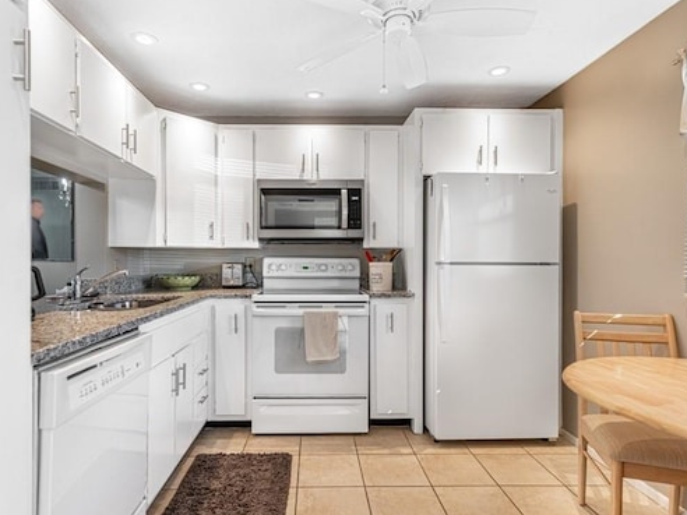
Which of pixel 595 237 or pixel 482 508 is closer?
pixel 482 508

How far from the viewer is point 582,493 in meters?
2.22

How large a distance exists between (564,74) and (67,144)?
117 inches

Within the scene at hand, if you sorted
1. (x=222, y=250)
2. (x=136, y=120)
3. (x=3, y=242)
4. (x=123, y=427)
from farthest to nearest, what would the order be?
(x=222, y=250) > (x=136, y=120) > (x=123, y=427) > (x=3, y=242)

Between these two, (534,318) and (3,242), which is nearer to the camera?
(3,242)

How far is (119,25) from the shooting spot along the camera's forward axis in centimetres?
226

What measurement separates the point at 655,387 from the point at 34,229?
261 cm

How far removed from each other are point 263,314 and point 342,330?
554mm

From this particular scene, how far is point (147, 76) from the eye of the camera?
2909 mm

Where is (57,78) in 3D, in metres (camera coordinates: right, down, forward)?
(-1.15, -0.72, 1.75)

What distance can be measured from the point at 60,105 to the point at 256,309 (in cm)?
166

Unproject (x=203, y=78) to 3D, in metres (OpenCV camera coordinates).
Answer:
(-0.95, -1.20, 2.96)

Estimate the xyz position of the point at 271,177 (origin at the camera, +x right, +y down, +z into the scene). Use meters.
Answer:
(-0.56, -0.62, 3.43)

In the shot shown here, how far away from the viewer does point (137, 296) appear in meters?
2.82

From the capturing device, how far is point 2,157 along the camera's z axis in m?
0.97

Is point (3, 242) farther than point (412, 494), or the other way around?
point (412, 494)

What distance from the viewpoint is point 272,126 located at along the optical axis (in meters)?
3.43

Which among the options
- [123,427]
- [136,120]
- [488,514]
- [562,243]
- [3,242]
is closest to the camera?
[3,242]

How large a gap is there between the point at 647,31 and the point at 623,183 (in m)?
0.77

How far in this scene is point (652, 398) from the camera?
1.31m

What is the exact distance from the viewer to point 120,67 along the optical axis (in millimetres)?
2772

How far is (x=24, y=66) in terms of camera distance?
104 centimetres

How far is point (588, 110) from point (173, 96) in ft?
9.35
